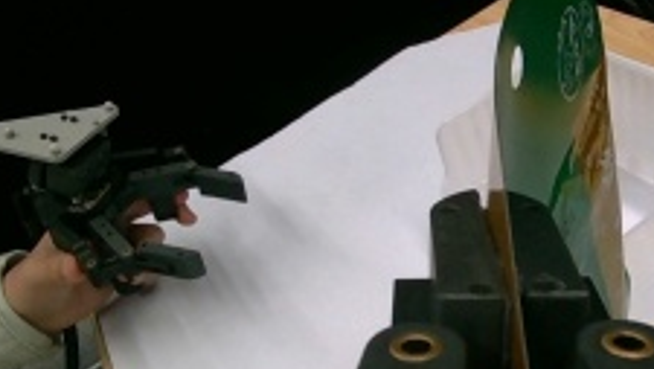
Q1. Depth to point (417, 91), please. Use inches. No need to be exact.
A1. Maybe 25 inches.

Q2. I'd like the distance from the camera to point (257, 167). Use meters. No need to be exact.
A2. Roughly 0.64 meters.

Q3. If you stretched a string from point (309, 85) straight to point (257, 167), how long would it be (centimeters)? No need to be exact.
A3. Just about 85 centimeters.

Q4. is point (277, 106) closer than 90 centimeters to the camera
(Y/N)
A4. N

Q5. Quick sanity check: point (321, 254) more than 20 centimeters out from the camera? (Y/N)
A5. Y

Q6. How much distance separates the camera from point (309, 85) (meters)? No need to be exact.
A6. Around 1.47 meters.

